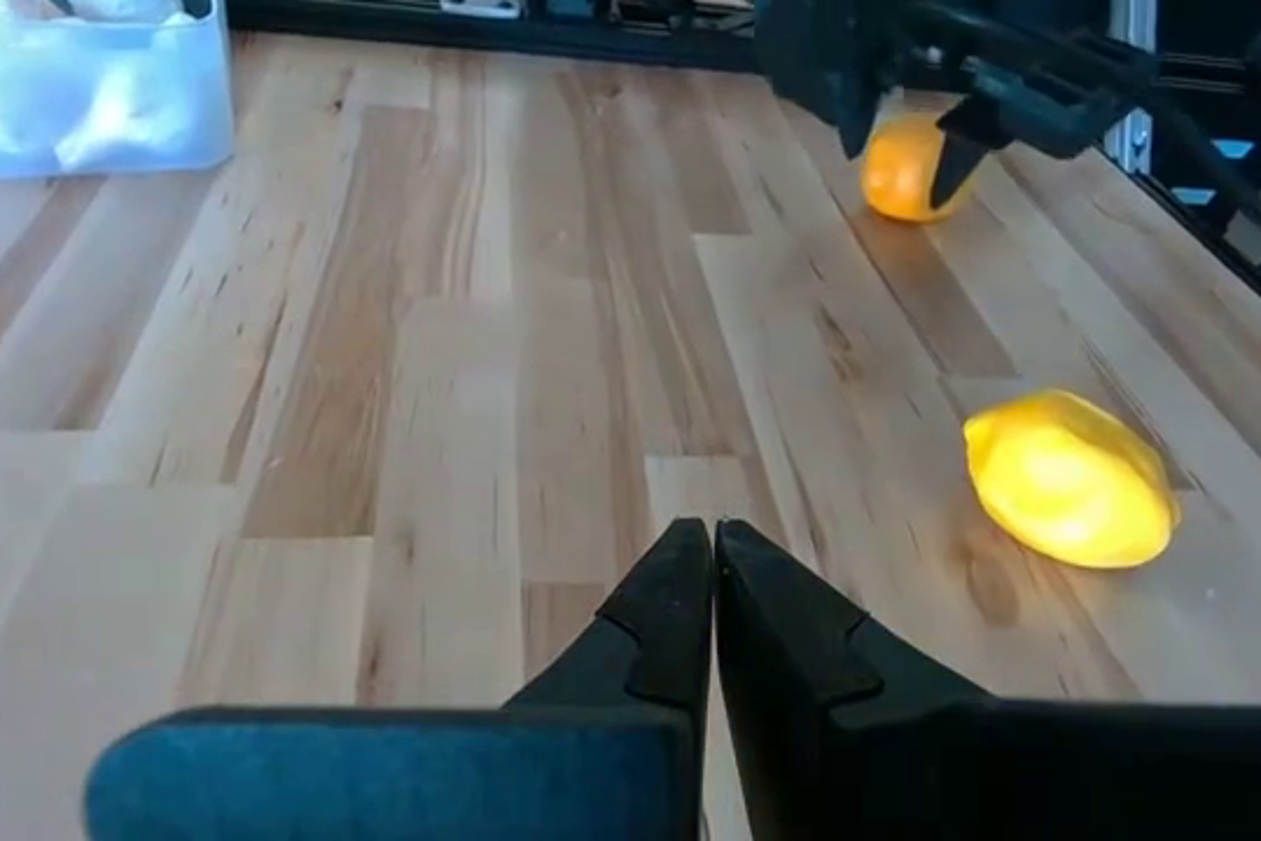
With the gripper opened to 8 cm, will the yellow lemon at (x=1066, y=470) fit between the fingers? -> yes
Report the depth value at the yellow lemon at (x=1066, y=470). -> 23.7 cm
